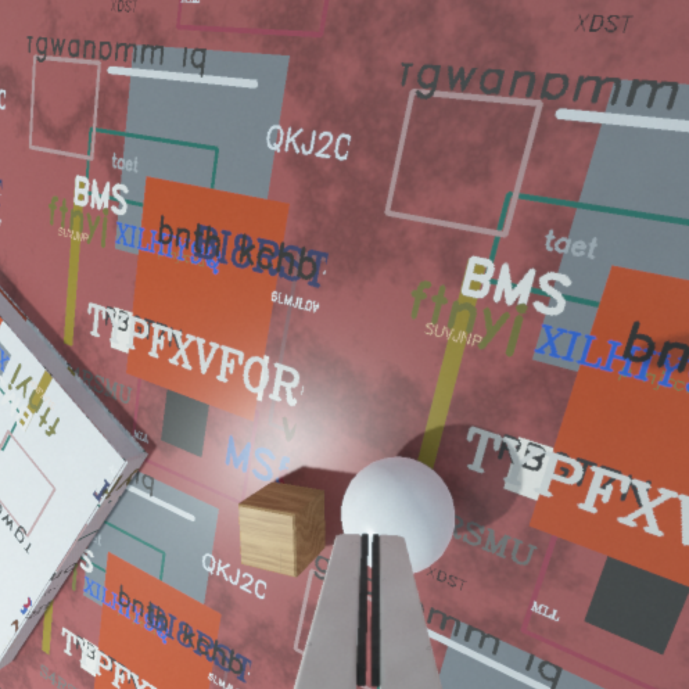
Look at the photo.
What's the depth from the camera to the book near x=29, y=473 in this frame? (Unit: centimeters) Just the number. 26.9
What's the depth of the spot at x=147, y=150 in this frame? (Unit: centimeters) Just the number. 23.0
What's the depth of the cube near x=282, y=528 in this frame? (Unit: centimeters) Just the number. 19.0
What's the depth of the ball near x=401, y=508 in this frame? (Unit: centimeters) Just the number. 15.8
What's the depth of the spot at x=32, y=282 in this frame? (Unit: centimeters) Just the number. 27.1
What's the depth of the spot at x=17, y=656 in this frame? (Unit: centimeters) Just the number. 31.7
